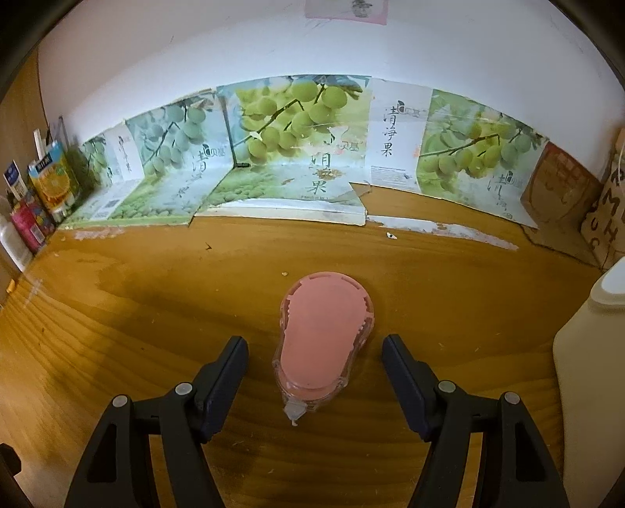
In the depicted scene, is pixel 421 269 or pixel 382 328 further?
pixel 421 269

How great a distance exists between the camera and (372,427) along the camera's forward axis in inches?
3.76

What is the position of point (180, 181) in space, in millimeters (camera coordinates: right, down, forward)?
(-164, -114, 241)

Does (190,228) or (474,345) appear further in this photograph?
(190,228)

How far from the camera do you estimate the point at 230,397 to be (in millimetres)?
85

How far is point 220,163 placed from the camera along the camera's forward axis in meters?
0.248

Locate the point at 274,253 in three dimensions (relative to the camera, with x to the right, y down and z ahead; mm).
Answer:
(-29, -16, 164)

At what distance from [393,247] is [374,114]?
0.451 feet

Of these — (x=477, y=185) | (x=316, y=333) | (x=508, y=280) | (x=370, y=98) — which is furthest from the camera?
(x=477, y=185)

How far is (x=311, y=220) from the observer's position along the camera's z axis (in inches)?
7.28

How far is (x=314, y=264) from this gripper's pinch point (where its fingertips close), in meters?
0.052

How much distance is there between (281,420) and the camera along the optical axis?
98mm

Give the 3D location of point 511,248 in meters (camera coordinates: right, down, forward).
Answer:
(0.182, -0.025, 0.169)

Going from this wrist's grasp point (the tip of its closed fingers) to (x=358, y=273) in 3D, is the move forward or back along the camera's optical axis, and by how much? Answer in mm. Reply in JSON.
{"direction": "forward", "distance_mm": 23}

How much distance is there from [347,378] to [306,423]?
3.0cm

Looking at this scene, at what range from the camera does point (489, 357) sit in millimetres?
112

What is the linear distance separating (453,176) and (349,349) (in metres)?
0.232

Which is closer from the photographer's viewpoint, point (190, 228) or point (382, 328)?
point (382, 328)

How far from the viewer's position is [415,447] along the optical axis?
0.087 meters

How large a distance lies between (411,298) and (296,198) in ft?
0.421

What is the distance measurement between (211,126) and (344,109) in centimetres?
14.5

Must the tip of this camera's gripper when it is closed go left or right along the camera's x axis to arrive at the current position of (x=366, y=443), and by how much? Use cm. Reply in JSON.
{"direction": "right", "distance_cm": 2.2}

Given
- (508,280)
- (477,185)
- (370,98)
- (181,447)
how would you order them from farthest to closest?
(477,185)
(370,98)
(508,280)
(181,447)

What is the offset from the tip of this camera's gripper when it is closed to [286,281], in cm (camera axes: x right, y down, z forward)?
(-1.9, -3.3, 2.0)

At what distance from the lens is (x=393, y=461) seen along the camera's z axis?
8.3cm

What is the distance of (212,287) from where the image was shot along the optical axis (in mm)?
147

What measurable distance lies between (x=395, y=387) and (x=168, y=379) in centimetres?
11.8
